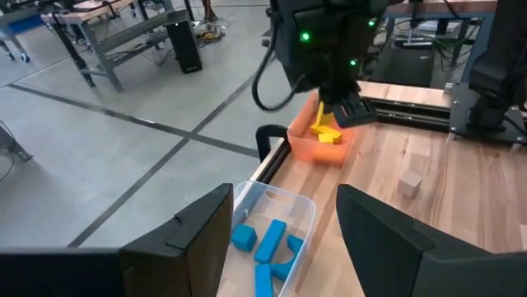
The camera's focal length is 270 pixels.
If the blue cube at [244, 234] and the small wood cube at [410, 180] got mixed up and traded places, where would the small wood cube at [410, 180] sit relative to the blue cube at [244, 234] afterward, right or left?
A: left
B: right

A

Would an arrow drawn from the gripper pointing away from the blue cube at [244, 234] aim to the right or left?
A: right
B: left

A

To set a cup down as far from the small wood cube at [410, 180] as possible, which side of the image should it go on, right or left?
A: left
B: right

A

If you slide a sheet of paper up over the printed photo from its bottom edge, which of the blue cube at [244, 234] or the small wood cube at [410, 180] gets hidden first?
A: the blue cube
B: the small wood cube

A

